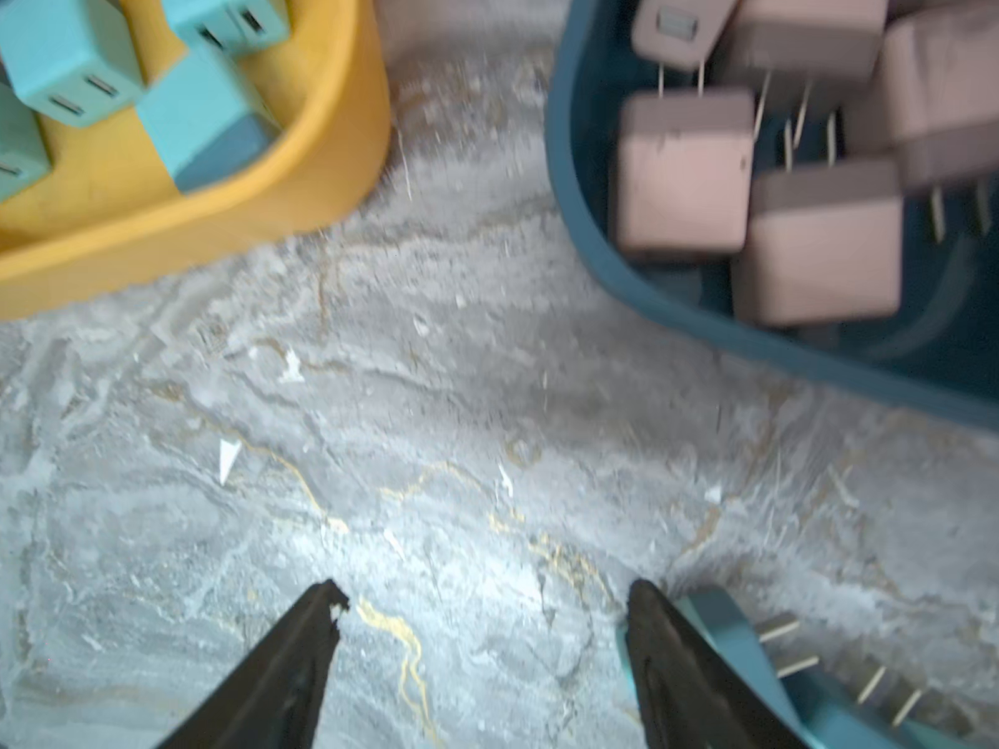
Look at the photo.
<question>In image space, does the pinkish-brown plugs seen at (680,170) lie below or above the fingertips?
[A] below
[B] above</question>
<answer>[B] above</answer>
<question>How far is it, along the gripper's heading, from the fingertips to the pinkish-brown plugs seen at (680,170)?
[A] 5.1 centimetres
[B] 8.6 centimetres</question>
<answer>[B] 8.6 centimetres</answer>
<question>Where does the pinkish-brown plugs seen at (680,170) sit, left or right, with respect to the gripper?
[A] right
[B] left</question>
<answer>[A] right</answer>
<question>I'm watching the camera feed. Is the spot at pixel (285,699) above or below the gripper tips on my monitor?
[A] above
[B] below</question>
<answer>[B] below</answer>
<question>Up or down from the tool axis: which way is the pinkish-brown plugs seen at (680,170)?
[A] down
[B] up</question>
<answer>[B] up</answer>
